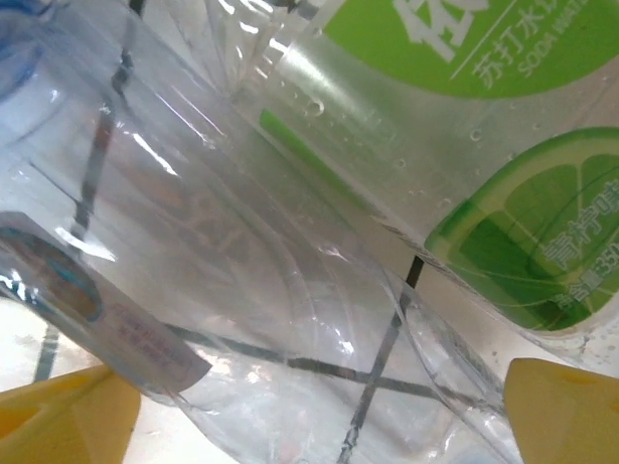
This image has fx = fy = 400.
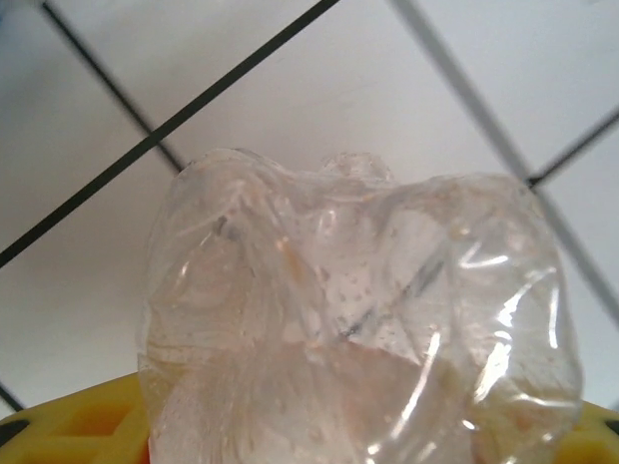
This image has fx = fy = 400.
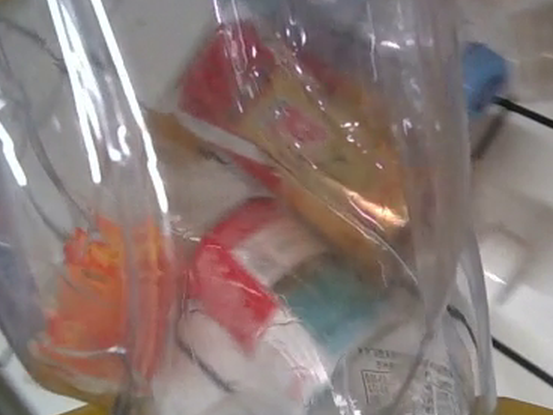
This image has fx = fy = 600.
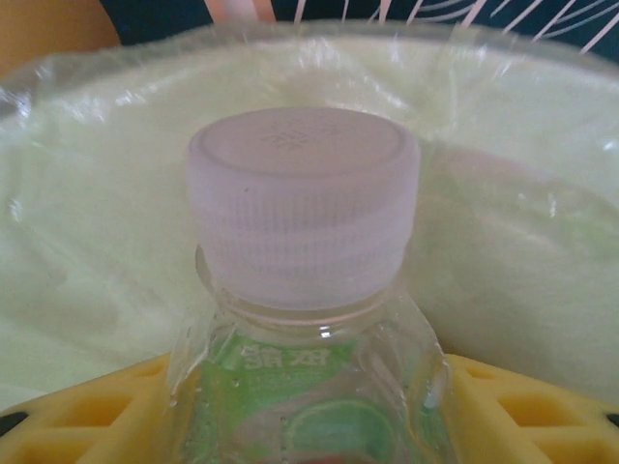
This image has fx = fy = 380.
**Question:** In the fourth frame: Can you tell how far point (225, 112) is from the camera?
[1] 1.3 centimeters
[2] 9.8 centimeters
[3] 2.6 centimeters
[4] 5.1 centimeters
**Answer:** [2]

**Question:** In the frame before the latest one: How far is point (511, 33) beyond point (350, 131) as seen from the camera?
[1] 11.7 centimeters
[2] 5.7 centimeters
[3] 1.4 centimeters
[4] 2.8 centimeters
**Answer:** [2]

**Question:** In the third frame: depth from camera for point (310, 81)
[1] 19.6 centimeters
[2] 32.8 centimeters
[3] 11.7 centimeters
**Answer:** [1]

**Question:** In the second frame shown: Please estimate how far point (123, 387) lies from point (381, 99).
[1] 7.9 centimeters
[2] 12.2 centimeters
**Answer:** [2]

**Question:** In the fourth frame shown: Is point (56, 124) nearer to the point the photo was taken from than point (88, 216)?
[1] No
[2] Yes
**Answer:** [2]

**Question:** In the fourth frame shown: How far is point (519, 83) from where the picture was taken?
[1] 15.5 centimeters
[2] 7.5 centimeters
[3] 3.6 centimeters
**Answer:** [2]

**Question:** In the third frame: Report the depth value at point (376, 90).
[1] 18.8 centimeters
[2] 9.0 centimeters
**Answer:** [1]

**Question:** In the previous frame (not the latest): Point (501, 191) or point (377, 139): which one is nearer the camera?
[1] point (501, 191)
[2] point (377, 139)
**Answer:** [2]

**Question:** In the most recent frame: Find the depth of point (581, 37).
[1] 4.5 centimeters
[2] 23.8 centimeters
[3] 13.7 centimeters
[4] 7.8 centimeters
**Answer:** [2]

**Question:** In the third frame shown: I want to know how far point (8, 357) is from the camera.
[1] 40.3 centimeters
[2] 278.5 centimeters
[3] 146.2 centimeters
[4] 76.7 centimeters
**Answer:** [1]

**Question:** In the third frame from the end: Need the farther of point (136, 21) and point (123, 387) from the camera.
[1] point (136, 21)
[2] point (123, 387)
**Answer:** [1]

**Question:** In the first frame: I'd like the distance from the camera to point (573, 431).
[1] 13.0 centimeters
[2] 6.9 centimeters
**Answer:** [2]

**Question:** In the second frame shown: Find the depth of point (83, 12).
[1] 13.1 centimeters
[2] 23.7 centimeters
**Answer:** [1]

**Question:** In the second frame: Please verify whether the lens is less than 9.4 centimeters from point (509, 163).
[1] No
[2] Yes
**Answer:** [1]

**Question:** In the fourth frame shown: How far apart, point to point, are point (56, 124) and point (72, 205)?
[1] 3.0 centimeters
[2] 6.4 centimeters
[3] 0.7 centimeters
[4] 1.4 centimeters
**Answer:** [1]

